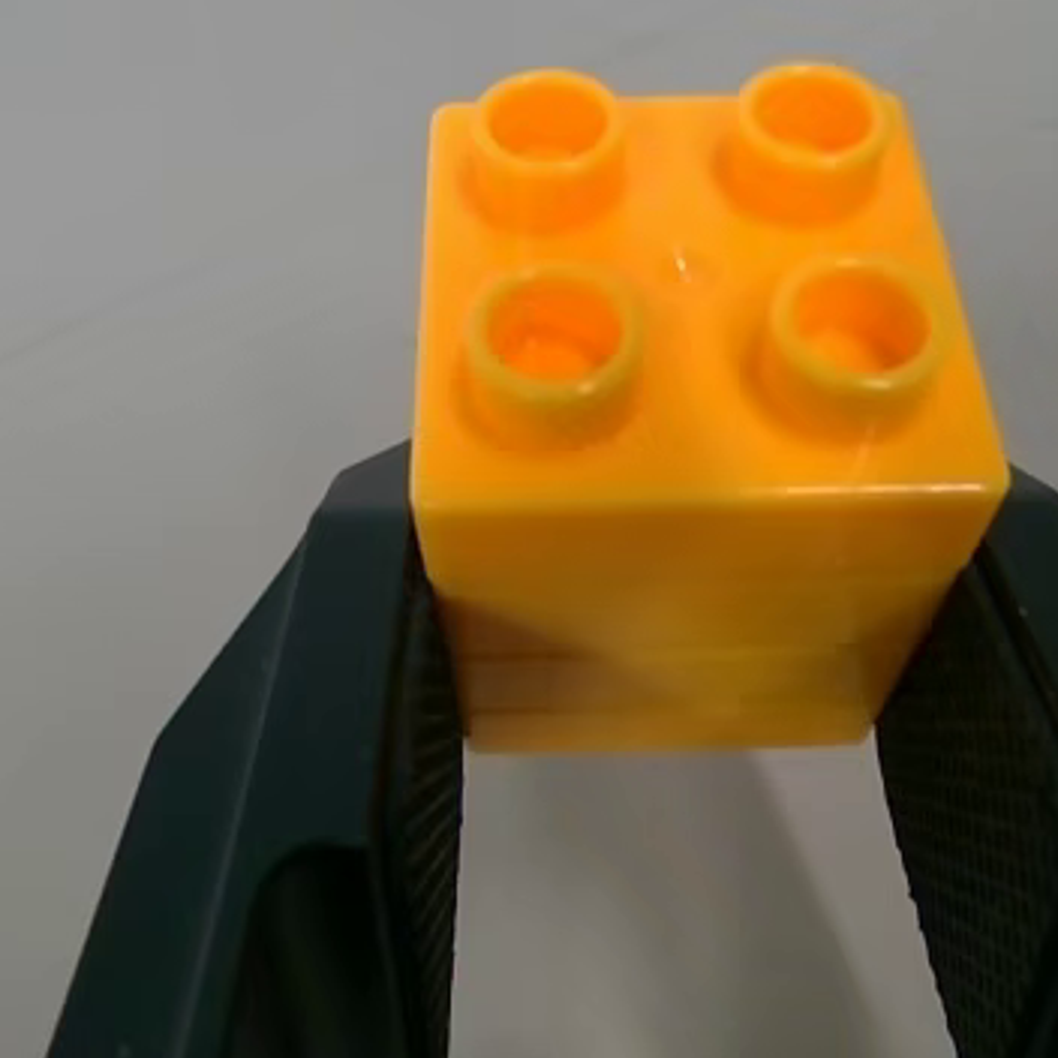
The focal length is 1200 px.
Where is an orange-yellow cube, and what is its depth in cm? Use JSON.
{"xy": [710, 470], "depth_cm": 6.7}
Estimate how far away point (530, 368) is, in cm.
7.2
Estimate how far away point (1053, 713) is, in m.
0.062
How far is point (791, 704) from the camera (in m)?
0.084
